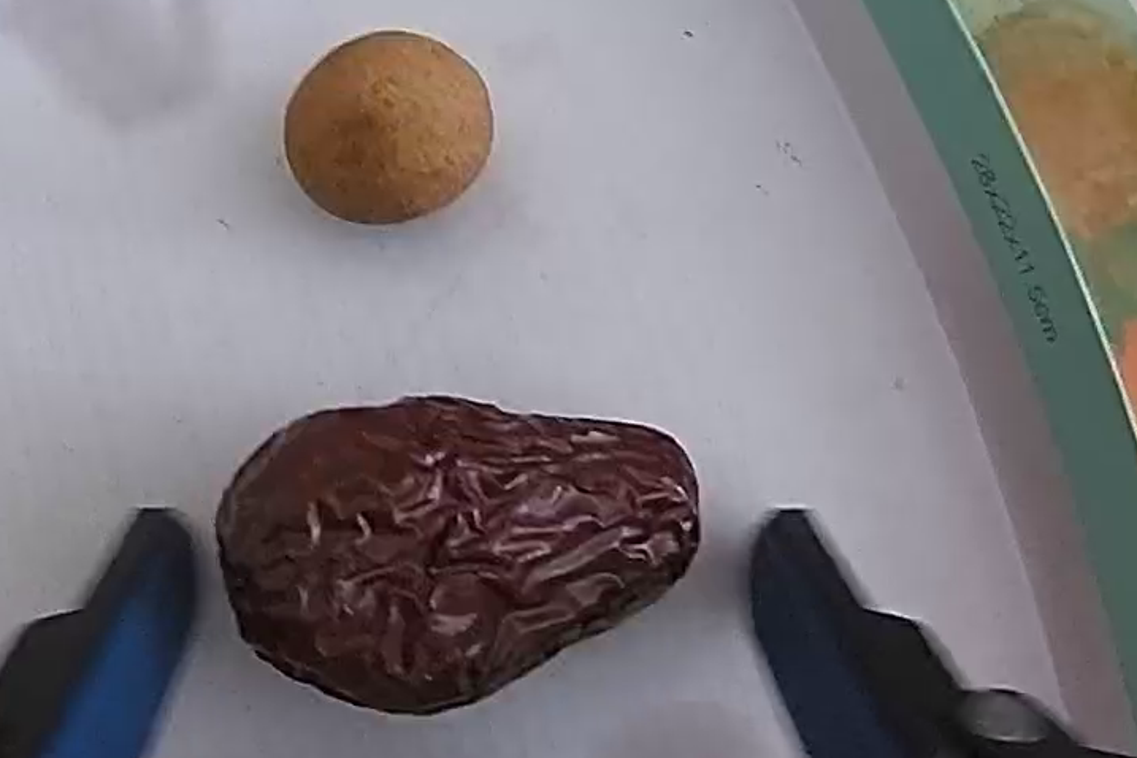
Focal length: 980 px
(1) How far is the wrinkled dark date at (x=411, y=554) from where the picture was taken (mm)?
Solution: Approx. 94 millimeters
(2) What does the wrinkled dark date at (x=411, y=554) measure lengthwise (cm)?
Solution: Approx. 5.4 centimeters
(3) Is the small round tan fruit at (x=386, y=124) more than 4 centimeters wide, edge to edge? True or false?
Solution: False
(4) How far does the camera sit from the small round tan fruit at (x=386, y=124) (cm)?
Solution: Approx. 11.6 centimeters
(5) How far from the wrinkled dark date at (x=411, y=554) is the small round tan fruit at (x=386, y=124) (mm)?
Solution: Approx. 51 millimeters
